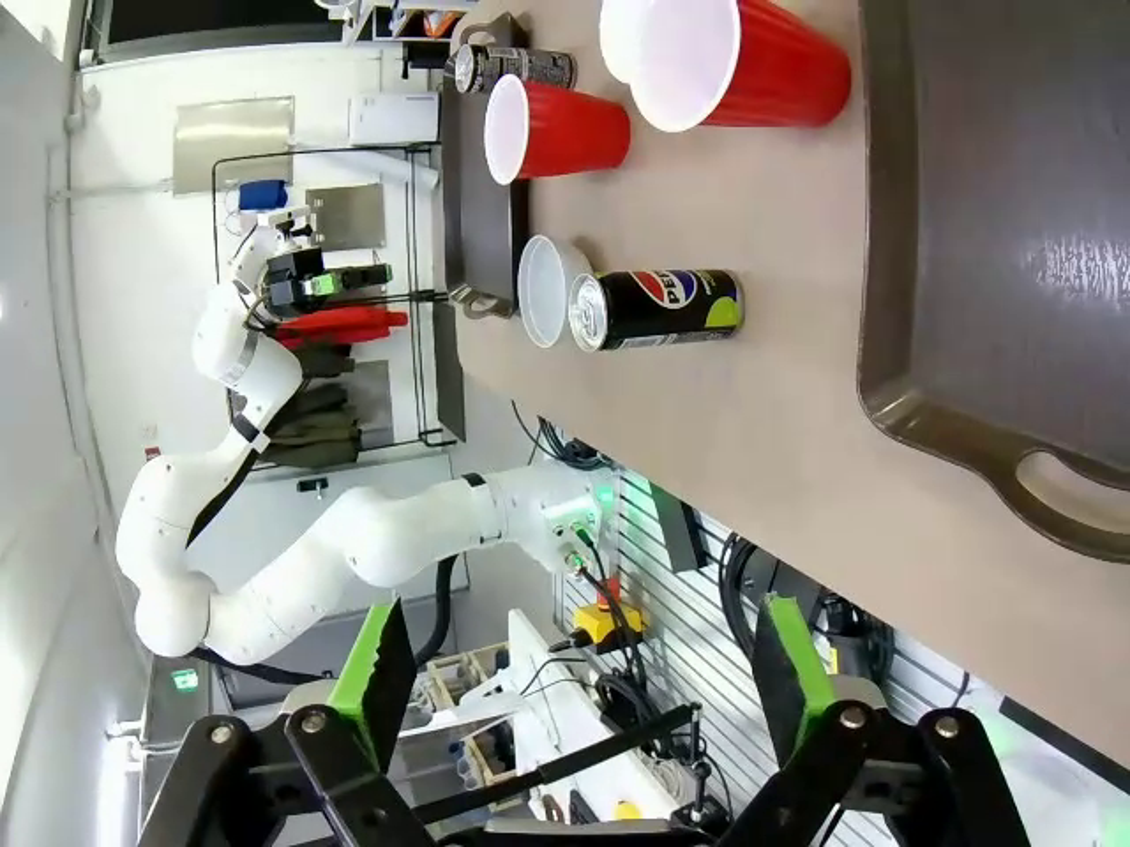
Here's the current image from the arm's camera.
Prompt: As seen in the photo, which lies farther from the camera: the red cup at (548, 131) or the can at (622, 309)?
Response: the red cup

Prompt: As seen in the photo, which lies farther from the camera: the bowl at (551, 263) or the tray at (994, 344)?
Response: the bowl

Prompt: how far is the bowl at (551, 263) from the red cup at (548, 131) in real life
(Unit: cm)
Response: 16 centimetres

